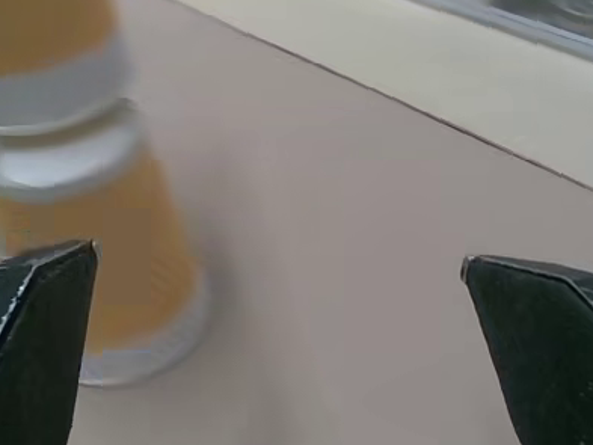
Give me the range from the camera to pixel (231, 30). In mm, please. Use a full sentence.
The distance between the lens and pixel (231, 30) is 409 mm.
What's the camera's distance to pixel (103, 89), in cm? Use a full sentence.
The distance from the camera to pixel (103, 89) is 16.6 cm.
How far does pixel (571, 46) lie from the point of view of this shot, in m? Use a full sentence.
The z-distance from the camera to pixel (571, 46) is 0.364 m.
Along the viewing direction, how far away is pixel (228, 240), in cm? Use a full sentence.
The estimated depth of pixel (228, 240) from the camera is 25.9 cm.
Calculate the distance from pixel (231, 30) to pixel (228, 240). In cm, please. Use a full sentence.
The direct distance between pixel (231, 30) and pixel (228, 240) works out to 20.5 cm.
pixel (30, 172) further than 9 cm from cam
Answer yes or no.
Yes.
